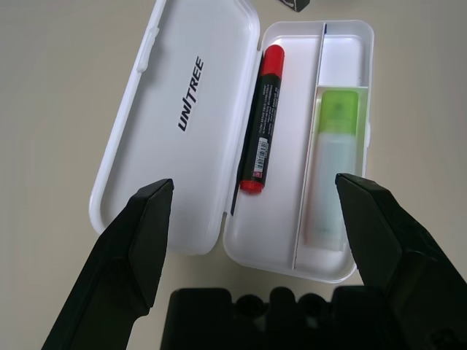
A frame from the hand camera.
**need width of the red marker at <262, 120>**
0.018 metres

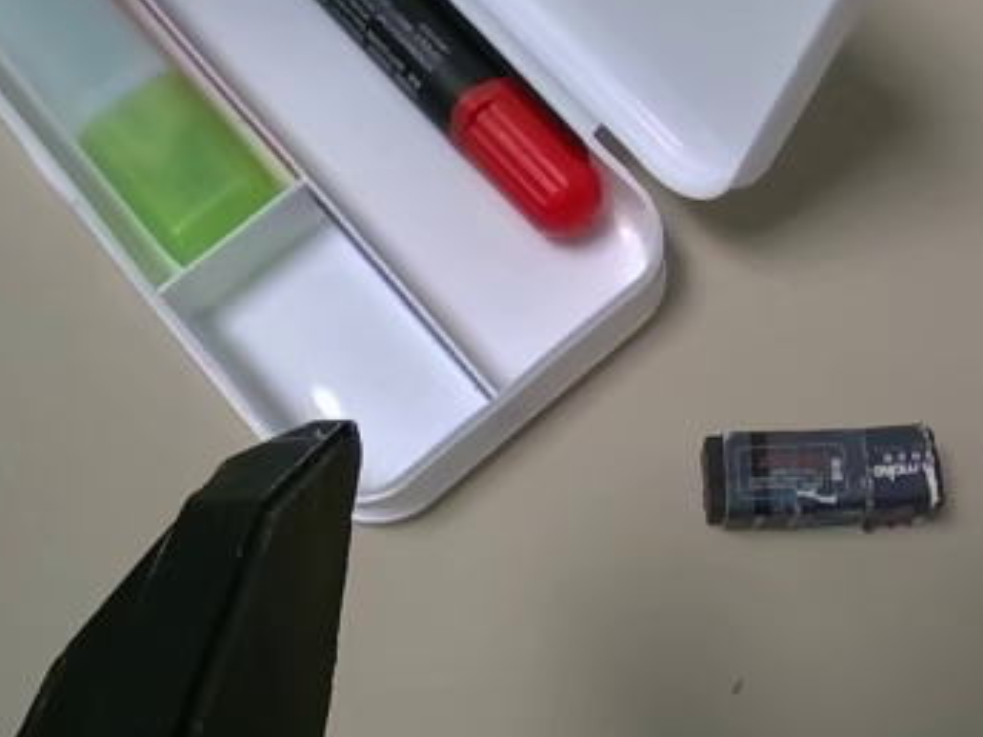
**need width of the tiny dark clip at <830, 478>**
0.018 metres

